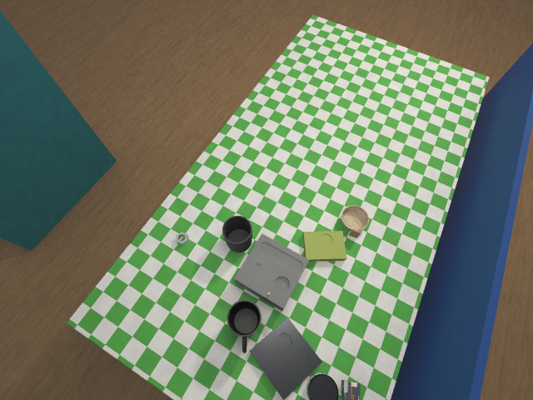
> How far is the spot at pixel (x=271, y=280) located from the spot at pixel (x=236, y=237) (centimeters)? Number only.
20.7
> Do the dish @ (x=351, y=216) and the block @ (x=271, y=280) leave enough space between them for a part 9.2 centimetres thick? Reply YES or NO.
YES
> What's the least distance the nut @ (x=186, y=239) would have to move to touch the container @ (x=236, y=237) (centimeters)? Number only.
13.0
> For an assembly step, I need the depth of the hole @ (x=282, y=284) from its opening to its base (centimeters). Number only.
0.9
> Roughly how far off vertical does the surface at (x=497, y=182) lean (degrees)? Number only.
0
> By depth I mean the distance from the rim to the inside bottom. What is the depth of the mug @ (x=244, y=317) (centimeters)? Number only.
11.0
